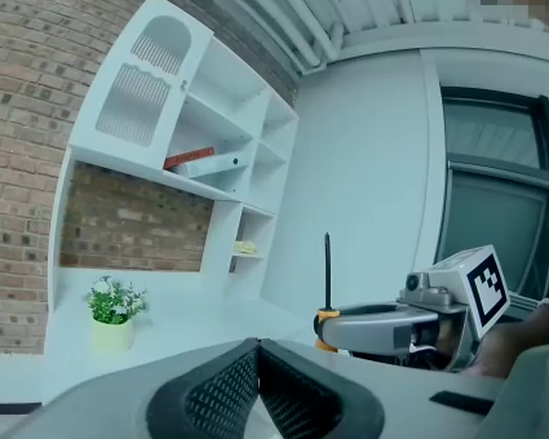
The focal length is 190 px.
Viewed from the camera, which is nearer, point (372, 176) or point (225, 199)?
point (225, 199)

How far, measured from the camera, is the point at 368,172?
1174 mm

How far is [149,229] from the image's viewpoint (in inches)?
33.67

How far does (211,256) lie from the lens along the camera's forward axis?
0.98 meters

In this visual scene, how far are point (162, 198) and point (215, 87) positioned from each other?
0.68 m

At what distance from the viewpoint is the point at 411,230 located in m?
0.97

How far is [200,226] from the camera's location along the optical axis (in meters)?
1.10

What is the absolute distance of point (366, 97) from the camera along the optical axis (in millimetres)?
1288

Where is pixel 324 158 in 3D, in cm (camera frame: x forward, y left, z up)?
(136.3, -35.6, 43.6)

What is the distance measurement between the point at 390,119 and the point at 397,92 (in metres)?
0.25

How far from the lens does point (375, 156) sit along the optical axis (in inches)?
46.21

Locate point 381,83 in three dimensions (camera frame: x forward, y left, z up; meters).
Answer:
(1.236, -0.797, 1.016)

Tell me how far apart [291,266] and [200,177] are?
31.83 inches

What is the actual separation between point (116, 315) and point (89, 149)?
1.542 ft

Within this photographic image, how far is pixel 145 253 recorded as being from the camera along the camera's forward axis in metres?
0.84

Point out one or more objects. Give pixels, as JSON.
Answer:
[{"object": "screwdriver", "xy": [328, 283]}]

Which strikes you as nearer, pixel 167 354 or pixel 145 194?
pixel 167 354

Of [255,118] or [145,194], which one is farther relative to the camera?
[255,118]
